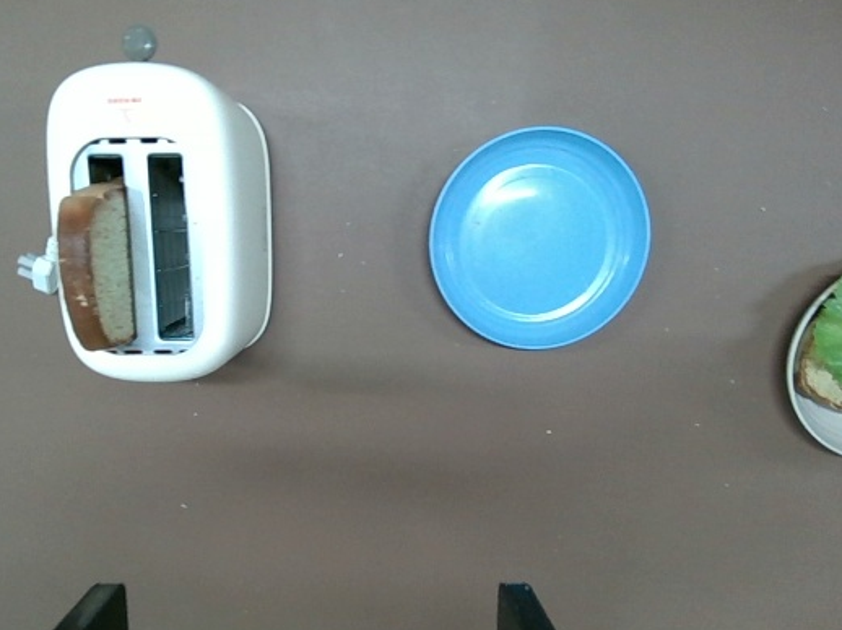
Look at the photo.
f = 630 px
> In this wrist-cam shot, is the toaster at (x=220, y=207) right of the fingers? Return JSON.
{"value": false}
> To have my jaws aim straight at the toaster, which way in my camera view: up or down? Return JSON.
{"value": "up"}
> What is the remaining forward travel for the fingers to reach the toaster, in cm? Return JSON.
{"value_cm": 28.2}
